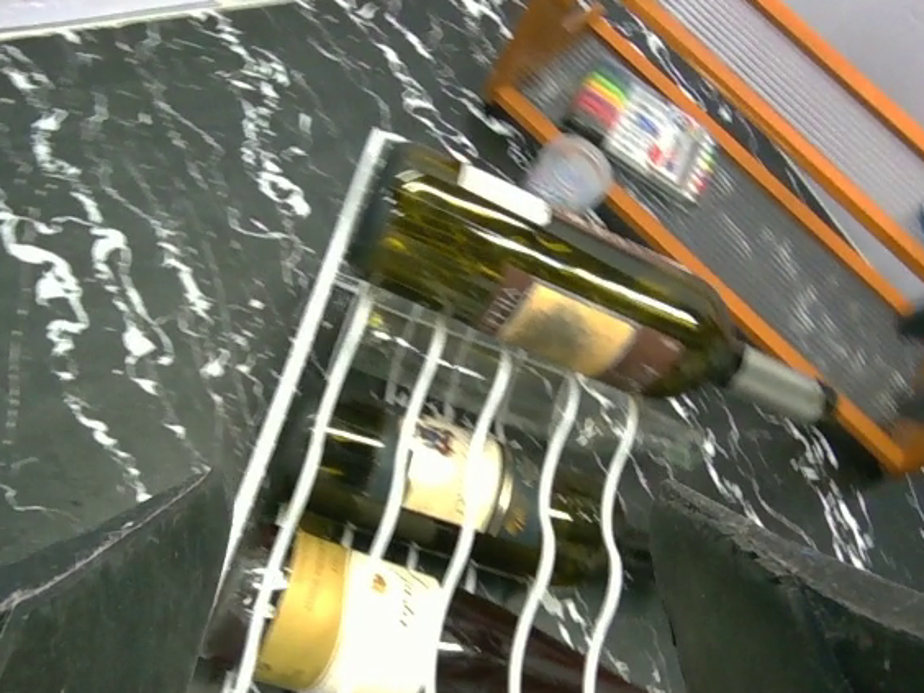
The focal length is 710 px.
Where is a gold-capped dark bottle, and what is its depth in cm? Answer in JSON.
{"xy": [464, 244], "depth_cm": 33.5}
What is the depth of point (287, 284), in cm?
49.1
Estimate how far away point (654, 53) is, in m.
0.745
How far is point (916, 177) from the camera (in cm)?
52.7
